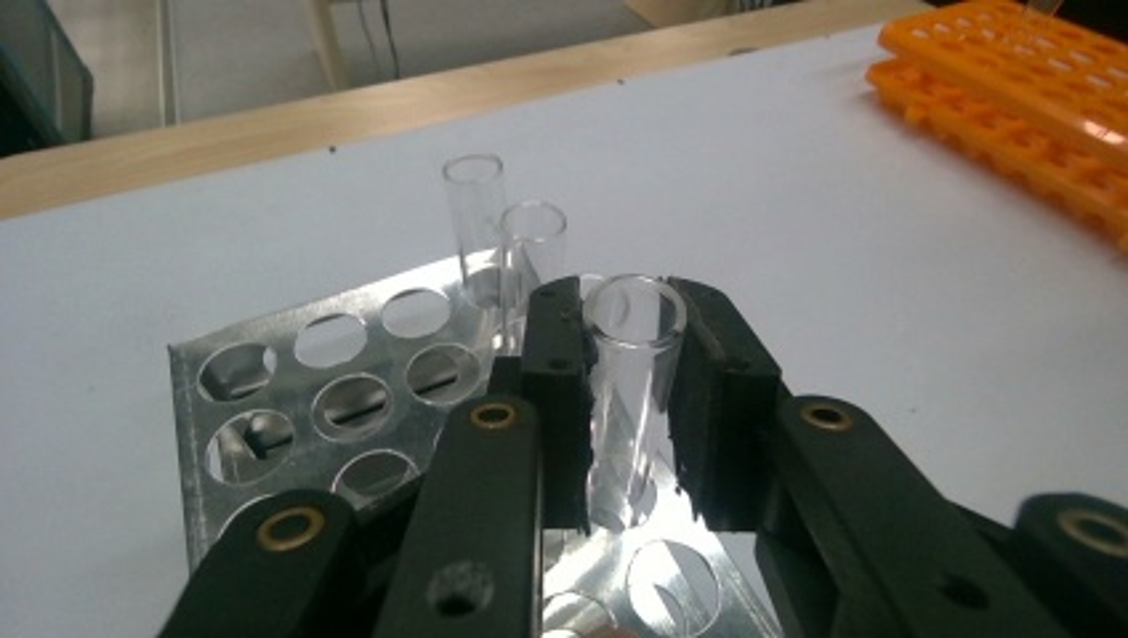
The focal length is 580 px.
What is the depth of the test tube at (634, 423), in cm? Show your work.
True span ≈ 4.7 cm
Edges: (634, 275), (634, 525)
Apparent span = 525 - 275 = 250 px
Depth = focal length * true span / apparent span = 580 * 4.7 / 250 = 10.9 cm
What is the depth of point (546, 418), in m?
0.085
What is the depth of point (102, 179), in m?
0.341
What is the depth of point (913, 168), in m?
0.350
